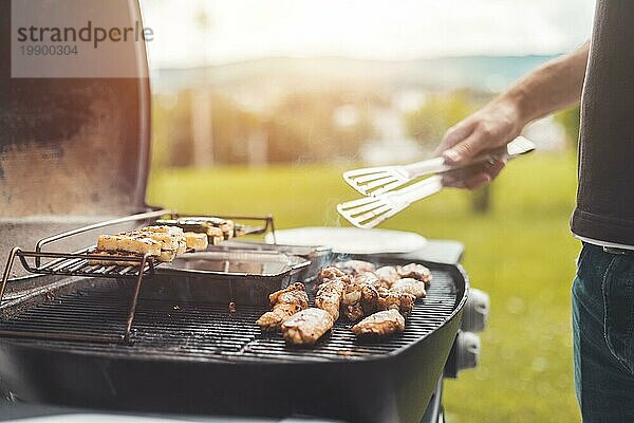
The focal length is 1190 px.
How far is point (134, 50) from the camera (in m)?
2.217
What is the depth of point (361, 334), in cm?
160.6
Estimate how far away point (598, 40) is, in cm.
174.2
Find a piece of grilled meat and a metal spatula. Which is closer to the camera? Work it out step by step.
Piece of grilled meat: pixel (380, 324), depth ~ 161.2 cm
Metal spatula: pixel (422, 168), depth ~ 192.1 cm
Compare the depths: 161.2 < 192.1
Closer to the camera: piece of grilled meat
